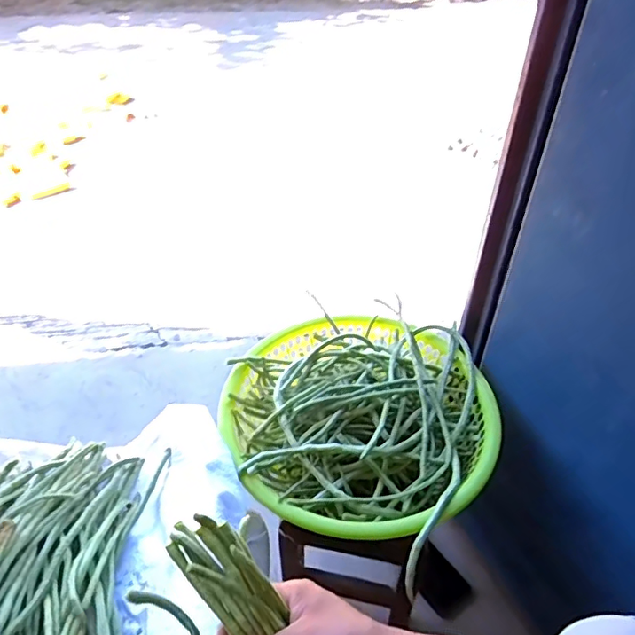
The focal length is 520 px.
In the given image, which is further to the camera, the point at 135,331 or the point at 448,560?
the point at 135,331

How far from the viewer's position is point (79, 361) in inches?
47.64

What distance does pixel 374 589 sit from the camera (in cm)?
75.2

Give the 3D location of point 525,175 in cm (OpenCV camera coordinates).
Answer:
(24.2, -16.6, 60.3)

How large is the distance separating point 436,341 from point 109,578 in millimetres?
497

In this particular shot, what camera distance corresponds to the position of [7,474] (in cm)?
55.4

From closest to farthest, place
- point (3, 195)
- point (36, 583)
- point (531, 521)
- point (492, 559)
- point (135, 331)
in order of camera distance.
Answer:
point (36, 583), point (531, 521), point (492, 559), point (135, 331), point (3, 195)

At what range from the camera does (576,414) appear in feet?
1.865

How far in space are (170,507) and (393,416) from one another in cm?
28.9

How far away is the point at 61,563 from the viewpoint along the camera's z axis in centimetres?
49.2

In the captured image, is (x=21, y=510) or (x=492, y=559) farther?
(x=492, y=559)

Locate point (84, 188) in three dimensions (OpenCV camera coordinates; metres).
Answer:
(-0.941, -0.522, 2.094)

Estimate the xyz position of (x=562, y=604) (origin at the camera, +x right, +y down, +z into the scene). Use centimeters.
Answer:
(34.1, 39.9, 72.0)

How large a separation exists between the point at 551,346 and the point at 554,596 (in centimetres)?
38.0

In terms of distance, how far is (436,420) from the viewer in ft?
2.176

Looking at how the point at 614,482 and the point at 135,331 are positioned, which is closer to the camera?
the point at 614,482

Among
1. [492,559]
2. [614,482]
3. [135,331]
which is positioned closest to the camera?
[614,482]

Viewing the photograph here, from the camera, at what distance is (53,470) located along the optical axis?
22.81 inches

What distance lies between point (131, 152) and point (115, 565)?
7.073 ft

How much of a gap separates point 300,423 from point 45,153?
2.375 meters

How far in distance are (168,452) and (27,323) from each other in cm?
98.4

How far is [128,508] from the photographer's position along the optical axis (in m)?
0.577

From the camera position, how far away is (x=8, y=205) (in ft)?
6.852
